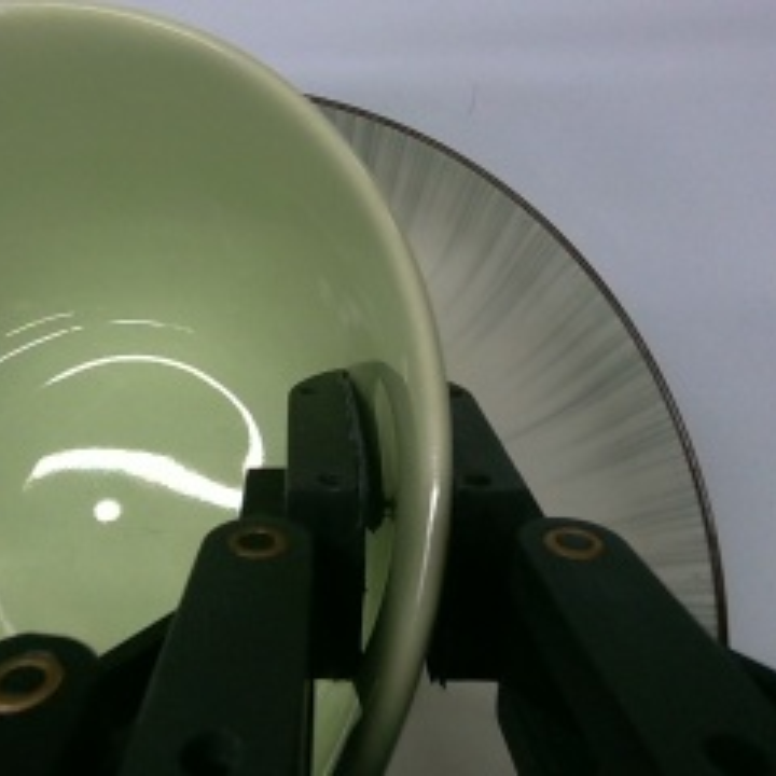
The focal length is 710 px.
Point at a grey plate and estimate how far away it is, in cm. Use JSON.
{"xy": [583, 389], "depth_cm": 11.0}
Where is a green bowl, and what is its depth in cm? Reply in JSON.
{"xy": [33, 402], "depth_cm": 12.6}
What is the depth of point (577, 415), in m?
0.112
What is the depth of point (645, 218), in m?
0.137
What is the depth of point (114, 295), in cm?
12.0
